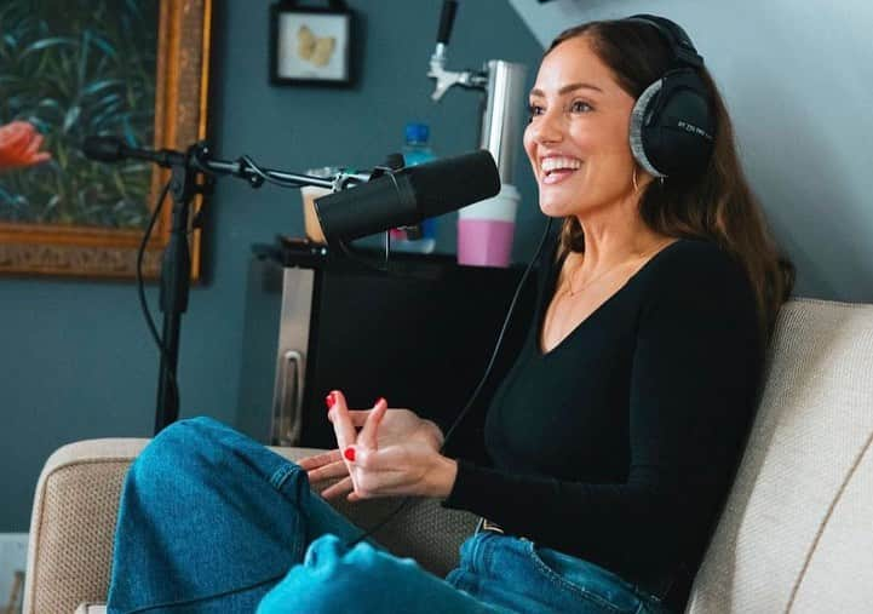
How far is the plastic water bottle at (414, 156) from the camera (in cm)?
212.1
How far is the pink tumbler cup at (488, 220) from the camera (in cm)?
201.2
